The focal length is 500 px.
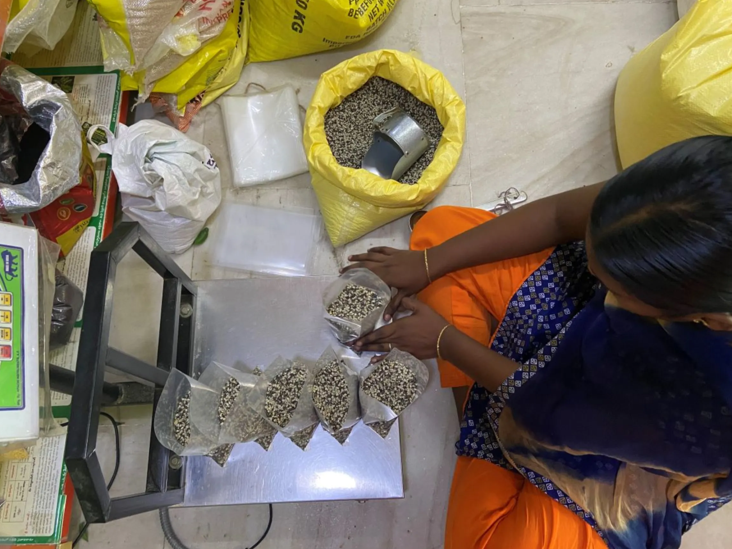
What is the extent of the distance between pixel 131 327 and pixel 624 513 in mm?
1083

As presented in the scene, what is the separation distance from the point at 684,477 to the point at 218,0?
118 cm

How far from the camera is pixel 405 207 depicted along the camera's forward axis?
1129 millimetres

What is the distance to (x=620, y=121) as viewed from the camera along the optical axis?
1223 millimetres

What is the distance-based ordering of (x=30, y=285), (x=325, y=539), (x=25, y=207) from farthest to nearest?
(x=325, y=539) → (x=25, y=207) → (x=30, y=285)

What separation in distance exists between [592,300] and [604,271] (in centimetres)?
26

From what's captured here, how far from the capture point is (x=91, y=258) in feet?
2.07

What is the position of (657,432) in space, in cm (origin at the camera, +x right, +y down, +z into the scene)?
(31, 17, 54)

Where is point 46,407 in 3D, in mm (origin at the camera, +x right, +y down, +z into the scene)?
(-515, 214, 807)

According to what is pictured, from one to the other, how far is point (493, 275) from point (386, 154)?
0.39 meters

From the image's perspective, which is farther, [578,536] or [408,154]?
[408,154]

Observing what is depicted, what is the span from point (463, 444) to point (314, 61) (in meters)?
1.04

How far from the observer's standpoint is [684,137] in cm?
103

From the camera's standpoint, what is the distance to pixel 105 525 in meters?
1.13

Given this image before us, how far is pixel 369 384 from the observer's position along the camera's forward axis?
88cm

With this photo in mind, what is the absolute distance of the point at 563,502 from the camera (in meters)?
0.80

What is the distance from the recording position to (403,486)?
1.13 meters

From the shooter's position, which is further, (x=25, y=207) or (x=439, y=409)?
(x=439, y=409)

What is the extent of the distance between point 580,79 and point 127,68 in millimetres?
1125

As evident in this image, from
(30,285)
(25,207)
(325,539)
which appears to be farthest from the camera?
(325,539)

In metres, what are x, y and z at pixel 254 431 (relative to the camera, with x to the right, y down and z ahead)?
(-0.19, 0.27, 0.87)

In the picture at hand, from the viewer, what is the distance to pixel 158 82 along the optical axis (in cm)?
116

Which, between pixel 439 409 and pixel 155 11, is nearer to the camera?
pixel 155 11
